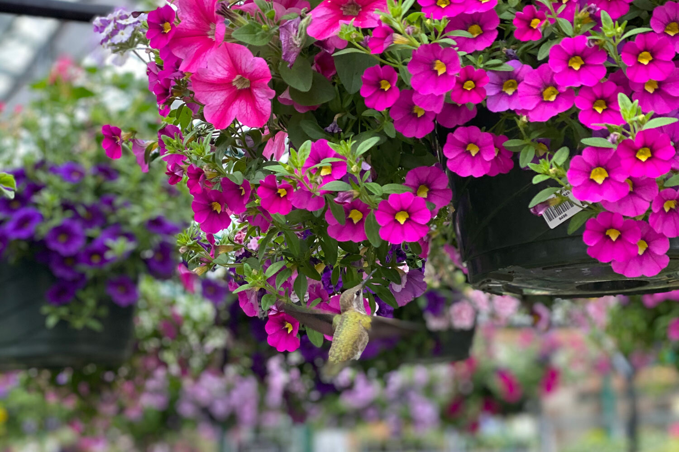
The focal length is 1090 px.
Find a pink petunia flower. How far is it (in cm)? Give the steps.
Pixel: (234, 87)
Edge pixels: (216, 49), (253, 127)
Size in the image = sqrt((253 - 216)**2 + (127 - 49)**2) = 86 px
Physical size ~ 5.8 cm
Depth = focal length * physical size / size in the image = 1090 * 5.8 / 86 = 73.5 cm
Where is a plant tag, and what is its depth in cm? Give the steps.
Pixel: (561, 210)
Edge pixels: (547, 222), (576, 199)
Size in the image = sqrt((576 - 547)**2 + (222 - 199)**2) = 37 px
Physical size ~ 2.6 cm
Depth = focal length * physical size / size in the image = 1090 * 2.6 / 37 = 76.6 cm
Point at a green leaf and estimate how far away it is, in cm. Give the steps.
Pixel: (315, 91)
Edge pixels: (291, 98), (334, 87)
Size in the image = sqrt((334 - 291)**2 + (98 - 87)**2) = 44 px
Physical size ~ 3.1 cm
Depth = focal length * physical size / size in the image = 1090 * 3.1 / 44 = 76.8 cm
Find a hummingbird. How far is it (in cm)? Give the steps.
Pixel: (350, 324)
Edge pixels: (284, 309), (418, 330)
Size in the image = sqrt((418 - 284)**2 + (330 - 309)**2) = 136 px
Physical size ~ 9.6 cm
Depth = focal length * physical size / size in the image = 1090 * 9.6 / 136 = 76.9 cm
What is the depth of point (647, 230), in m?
0.716
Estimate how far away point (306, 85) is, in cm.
74.5
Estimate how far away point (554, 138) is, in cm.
77.1
